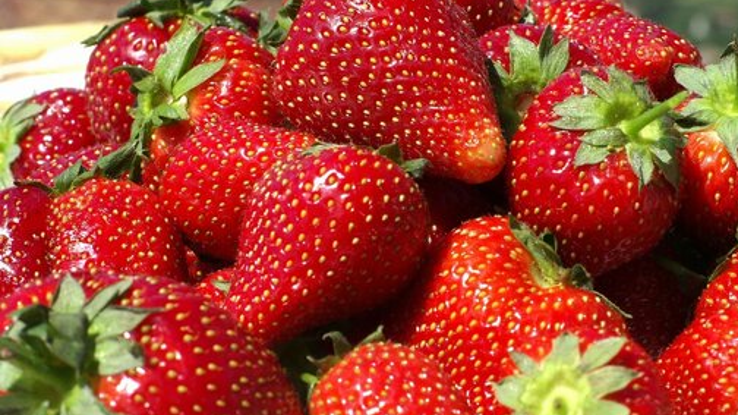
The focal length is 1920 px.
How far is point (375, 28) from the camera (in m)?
0.332
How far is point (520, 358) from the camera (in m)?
0.299
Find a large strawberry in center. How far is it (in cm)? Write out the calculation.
Location: (393, 74)
Endpoints: (299, 12), (504, 147)
Apparent span = sqrt((504 - 299)**2 + (147 - 12)**2) = 245 px
Real span ~ 4.3 cm
Depth = focal length * real span / apparent span = 1920 * 4.3 / 245 = 33.7 cm
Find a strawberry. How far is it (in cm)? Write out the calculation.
Location: (491, 298)
Endpoints: (388, 330), (582, 274)
Apparent span = sqrt((582 - 388)**2 + (330 - 274)**2) = 202 px
Real span ~ 3.3 cm
Depth = focal length * real span / apparent span = 1920 * 3.3 / 202 = 31.4 cm
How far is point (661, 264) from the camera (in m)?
0.354
